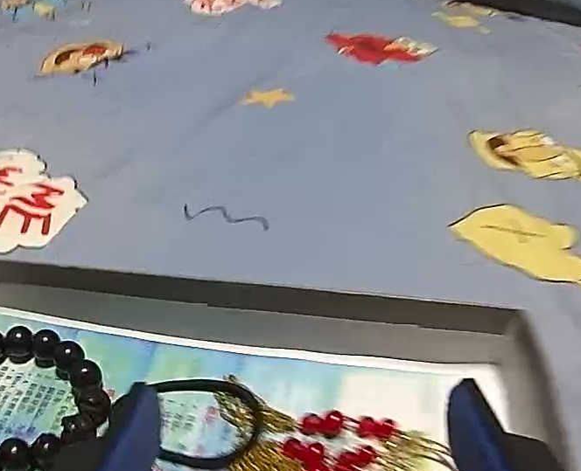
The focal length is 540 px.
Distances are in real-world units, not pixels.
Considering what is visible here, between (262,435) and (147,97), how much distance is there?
0.361 meters

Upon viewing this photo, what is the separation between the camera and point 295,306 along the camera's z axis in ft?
0.723

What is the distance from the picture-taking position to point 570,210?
337 mm

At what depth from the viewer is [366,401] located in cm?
21.0

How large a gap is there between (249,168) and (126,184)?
0.085 m

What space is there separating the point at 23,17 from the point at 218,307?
0.700 m

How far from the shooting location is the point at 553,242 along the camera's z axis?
304 mm

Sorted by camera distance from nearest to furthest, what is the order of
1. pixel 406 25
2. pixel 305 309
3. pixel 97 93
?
1. pixel 305 309
2. pixel 97 93
3. pixel 406 25

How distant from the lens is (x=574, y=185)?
365 mm

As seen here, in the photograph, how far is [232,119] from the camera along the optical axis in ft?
1.426

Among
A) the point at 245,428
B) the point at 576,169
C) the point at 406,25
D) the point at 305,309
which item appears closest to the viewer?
the point at 245,428

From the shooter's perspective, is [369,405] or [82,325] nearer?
[369,405]

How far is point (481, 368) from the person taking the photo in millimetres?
218

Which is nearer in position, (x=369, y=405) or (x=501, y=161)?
(x=369, y=405)

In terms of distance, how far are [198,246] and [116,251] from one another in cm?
4.7

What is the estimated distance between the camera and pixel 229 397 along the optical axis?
0.212 meters

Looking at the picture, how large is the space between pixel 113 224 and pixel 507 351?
229 millimetres

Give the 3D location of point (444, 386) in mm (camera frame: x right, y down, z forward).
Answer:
(64, 63, 213)

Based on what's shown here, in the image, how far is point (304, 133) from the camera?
0.415 metres

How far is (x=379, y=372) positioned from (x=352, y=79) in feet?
1.205

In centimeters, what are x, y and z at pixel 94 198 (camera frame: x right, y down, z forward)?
(-12.7, -2.5, 33.3)

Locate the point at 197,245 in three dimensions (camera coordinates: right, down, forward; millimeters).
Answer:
(-52, 5, 297)

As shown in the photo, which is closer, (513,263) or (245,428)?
(245,428)
